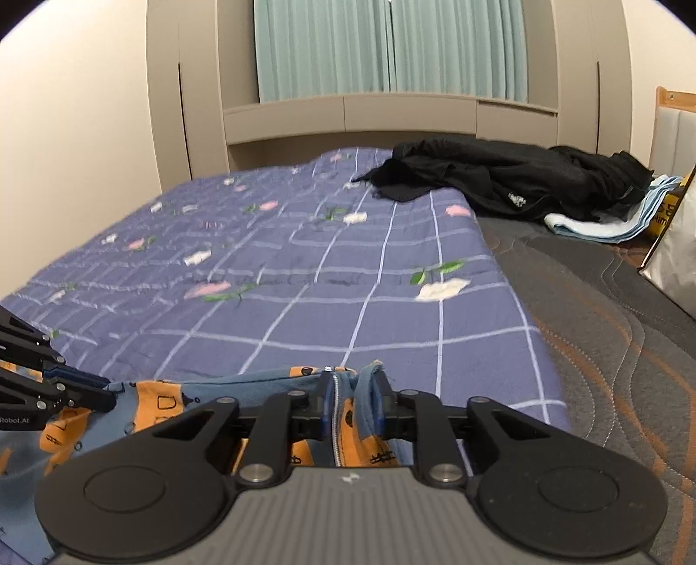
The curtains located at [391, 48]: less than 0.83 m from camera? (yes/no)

No.

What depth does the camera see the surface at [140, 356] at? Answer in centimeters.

Somewhere near 23.2 cm.

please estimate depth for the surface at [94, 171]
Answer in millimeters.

I'd estimate 1198 mm.

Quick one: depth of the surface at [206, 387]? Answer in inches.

6.8 in.

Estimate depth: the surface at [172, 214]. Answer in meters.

It's 0.707 m away.

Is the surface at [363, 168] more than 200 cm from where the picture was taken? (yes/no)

No.

